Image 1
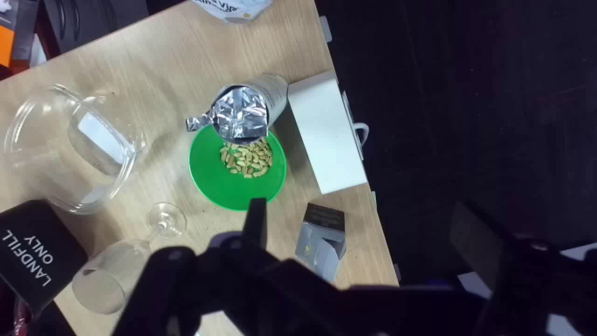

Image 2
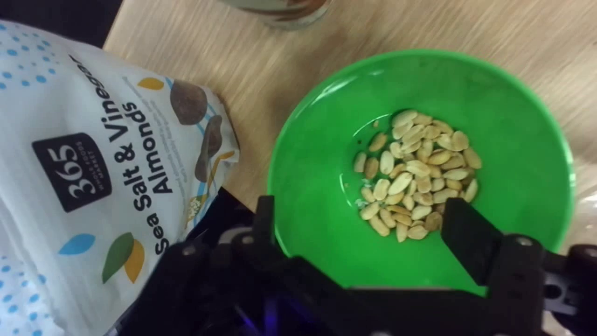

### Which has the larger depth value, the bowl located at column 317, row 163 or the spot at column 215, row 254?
The bowl located at column 317, row 163.

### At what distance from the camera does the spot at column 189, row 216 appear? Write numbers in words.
Twenty-two centimetres.

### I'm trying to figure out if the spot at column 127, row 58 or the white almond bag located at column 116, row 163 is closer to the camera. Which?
The white almond bag located at column 116, row 163.

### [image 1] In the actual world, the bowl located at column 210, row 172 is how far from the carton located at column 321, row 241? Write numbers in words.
Twenty-three centimetres.

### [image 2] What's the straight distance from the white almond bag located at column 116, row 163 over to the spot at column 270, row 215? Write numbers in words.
Eight centimetres.

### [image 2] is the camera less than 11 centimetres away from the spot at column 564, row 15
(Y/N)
N.

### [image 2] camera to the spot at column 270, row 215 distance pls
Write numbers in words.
Fourteen centimetres.

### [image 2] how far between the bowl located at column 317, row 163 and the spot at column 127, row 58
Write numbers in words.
Eighteen centimetres.

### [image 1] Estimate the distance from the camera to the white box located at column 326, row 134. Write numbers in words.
Fifty-two centimetres.

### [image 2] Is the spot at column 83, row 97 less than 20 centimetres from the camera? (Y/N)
Y.

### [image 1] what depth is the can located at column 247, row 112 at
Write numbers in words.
Thirty-seven centimetres.

